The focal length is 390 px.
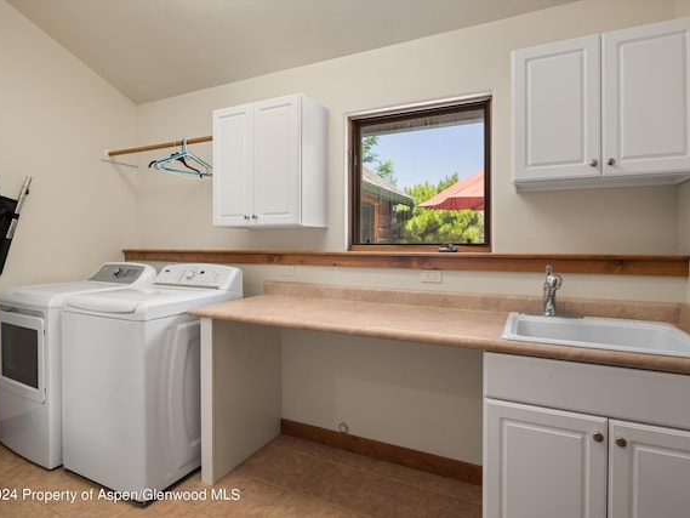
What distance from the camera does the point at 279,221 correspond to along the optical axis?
7.17 feet

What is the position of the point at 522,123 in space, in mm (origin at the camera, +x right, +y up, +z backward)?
(738, 565, -1572)

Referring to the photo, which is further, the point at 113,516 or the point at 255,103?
the point at 255,103

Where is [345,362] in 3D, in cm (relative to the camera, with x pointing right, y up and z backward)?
(0, -62, -233)

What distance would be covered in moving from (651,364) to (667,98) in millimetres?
983

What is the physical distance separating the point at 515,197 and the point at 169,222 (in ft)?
8.31

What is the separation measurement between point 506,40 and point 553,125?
26.8 inches

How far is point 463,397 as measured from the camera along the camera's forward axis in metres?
1.98

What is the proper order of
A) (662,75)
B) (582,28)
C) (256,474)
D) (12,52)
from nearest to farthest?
1. (662,75)
2. (582,28)
3. (256,474)
4. (12,52)

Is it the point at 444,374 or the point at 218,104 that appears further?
the point at 218,104

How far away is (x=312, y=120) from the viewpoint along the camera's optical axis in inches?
87.5

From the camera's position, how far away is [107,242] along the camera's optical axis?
3.08 m

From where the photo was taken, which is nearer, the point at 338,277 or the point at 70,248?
the point at 338,277

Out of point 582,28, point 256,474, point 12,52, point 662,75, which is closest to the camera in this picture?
point 662,75

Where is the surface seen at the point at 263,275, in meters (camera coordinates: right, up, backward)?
(-0.54, -0.11, -2.62)

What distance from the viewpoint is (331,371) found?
7.79 ft

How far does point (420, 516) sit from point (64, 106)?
11.1 feet

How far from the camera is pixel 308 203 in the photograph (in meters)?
2.22

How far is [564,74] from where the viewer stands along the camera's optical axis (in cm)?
150

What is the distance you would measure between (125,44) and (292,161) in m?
1.58

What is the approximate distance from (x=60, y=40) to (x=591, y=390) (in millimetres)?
3662

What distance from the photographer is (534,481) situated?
4.07ft

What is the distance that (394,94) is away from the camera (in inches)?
86.6
